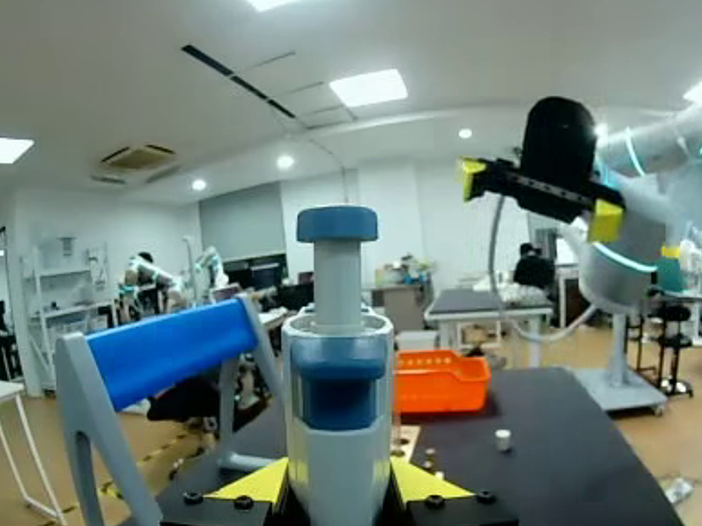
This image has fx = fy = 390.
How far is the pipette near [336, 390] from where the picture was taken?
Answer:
0.08 meters
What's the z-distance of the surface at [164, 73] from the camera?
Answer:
2.35 meters
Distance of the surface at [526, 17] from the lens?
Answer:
2.09 meters
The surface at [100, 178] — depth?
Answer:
4.03 meters
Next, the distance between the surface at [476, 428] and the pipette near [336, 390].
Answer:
0.61 meters
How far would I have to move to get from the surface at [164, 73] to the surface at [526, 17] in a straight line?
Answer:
2.58 meters
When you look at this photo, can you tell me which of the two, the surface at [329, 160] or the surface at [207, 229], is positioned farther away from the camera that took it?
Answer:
The surface at [207, 229]
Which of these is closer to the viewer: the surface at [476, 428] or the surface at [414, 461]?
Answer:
The surface at [414, 461]
